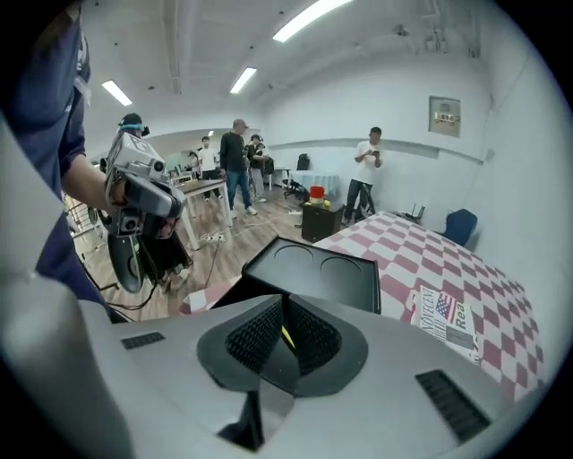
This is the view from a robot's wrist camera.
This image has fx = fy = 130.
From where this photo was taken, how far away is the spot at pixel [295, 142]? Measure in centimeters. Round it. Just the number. 342
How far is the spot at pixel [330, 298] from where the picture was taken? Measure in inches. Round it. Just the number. 7
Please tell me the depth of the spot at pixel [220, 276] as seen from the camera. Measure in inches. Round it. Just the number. 49
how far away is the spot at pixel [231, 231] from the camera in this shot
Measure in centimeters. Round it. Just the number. 203
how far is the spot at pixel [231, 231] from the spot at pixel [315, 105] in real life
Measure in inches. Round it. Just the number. 128
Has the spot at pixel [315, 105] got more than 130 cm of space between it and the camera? Yes
